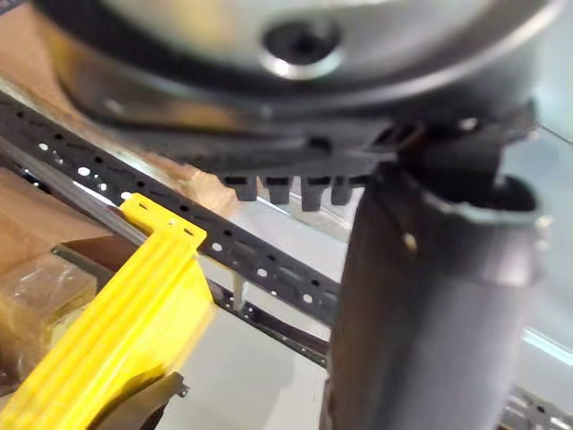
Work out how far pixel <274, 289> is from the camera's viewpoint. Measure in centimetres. 31.0 cm.
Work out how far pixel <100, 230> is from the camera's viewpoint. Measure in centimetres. 47.0 cm.
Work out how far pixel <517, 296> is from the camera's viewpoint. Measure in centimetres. 4.5 cm.
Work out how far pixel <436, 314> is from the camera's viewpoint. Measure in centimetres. 4.9 cm.
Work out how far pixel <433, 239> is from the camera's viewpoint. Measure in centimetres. 4.8 cm.
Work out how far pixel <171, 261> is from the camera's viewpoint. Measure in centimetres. 28.8 cm.
